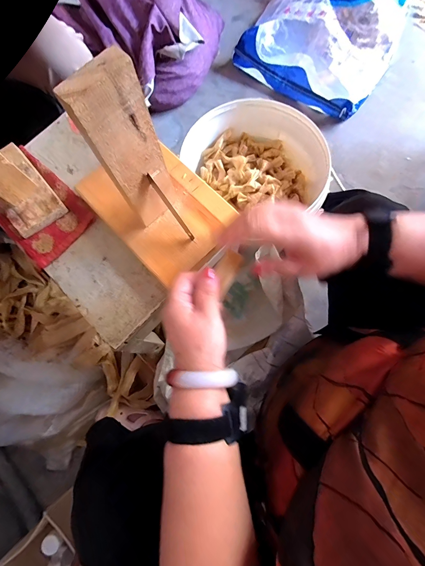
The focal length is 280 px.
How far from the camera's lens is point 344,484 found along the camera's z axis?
0.632 ft

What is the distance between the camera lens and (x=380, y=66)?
98.8 centimetres

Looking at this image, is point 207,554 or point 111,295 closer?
point 207,554

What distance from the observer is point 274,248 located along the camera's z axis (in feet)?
0.93

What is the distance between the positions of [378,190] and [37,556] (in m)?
1.26

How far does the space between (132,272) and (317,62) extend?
39.08 inches

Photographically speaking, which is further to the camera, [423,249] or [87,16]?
[87,16]

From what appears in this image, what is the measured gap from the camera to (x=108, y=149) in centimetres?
24.3

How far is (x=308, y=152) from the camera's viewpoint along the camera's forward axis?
61.1 centimetres

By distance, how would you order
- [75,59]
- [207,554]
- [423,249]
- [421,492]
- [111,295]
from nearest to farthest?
[421,492], [207,554], [423,249], [111,295], [75,59]

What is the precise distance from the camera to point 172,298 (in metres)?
0.29

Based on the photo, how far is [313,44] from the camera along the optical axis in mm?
914

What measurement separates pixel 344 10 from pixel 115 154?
126.5 cm

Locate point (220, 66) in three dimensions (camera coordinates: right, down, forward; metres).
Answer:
(0.030, -0.808, 1.042)

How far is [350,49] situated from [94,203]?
3.307 feet

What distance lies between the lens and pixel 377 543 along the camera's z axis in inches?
6.43

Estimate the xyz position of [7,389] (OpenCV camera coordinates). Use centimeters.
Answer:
(-45.5, 23.7, 62.1)

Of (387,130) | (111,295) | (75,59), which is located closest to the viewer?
(111,295)

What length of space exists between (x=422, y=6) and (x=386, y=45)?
285 millimetres

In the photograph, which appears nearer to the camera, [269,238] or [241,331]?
[269,238]

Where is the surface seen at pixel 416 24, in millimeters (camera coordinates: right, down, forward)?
(774, -982, 1062)

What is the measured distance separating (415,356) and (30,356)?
0.71 metres

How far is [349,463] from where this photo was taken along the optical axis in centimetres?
20.0
